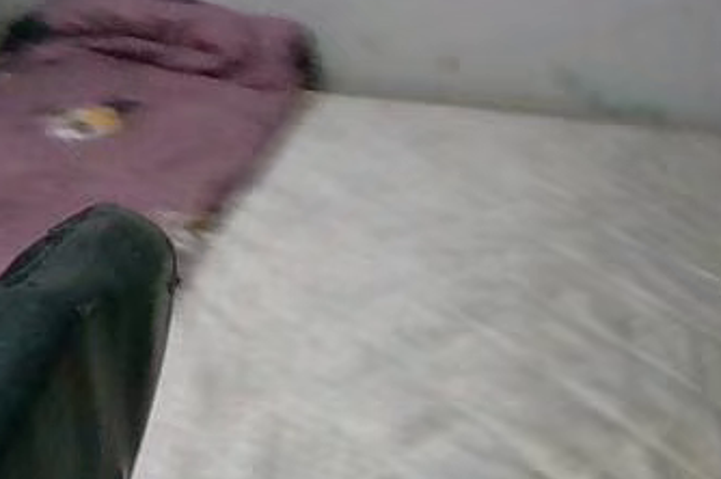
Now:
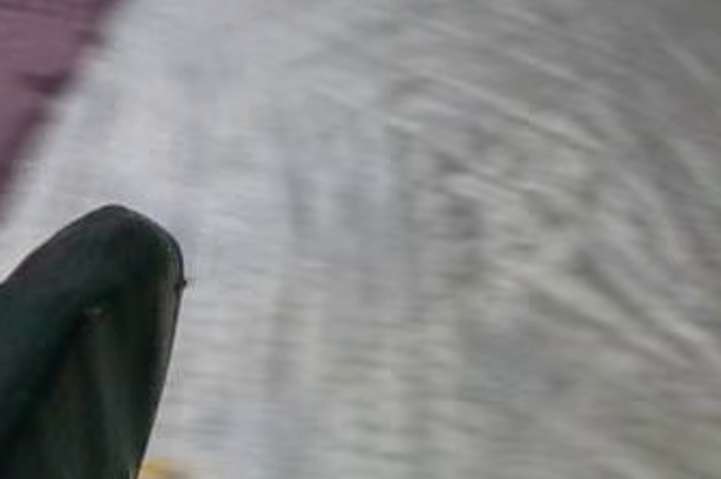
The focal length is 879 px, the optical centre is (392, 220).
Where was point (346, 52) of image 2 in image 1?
[379, 367]
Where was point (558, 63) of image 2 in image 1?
[609, 391]
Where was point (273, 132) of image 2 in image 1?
[267, 474]
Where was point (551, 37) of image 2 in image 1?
[611, 354]
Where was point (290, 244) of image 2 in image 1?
out of view
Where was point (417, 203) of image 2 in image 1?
out of view
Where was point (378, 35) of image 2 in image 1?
[420, 344]
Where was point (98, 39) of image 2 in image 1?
hidden
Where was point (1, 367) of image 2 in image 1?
on the gripper
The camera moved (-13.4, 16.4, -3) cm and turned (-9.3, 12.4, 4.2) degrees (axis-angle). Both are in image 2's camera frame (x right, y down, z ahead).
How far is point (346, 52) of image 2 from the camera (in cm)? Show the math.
In image 1: (379, 367)
Lens distortion: small
Corrected for the turn = (379, 367) rotated by (9.3, -12.4, -4.2) degrees = (192, 232)
Parallax in y = 232 - 52 = 180 px
Pixels from centre = 232 - 220 = 12 px
Depth = (focal length × move down - pixels from centre × move ahead) / parallax = (879 × 16.4 - 12 × (-3)) / 180 = (14415.6 - (-36)) / 180 = 14451.6 / 180 = 80.3 cm
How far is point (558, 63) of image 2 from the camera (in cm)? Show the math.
In image 1: (609, 391)
Lens distortion: small
Corrected for the turn = (609, 391) rotated by (9.3, -12.4, -4.2) degrees = (419, 234)
Parallax in y = 234 - 63 = 171 px
Pixels from centre = 234 - 220 = 14 px
Depth = (focal length × move down - pixels from centre × move ahead) / parallax = (879 × 16.4 - 14 × (-3)) / 171 = (14415.6 - (-42)) / 171 = 14457.6 / 171 = 84.5 cm
